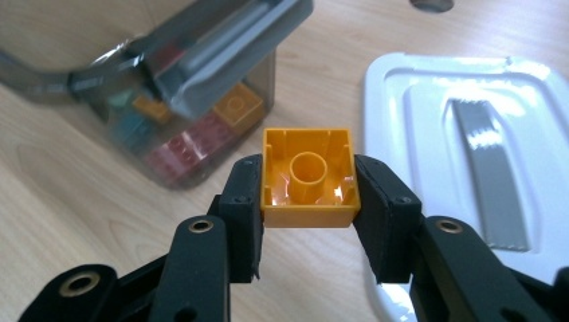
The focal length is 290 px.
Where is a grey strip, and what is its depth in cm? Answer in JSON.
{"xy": [501, 211], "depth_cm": 19.1}
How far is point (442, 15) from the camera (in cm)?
32.2
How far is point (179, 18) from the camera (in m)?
0.121
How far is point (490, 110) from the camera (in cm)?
23.8
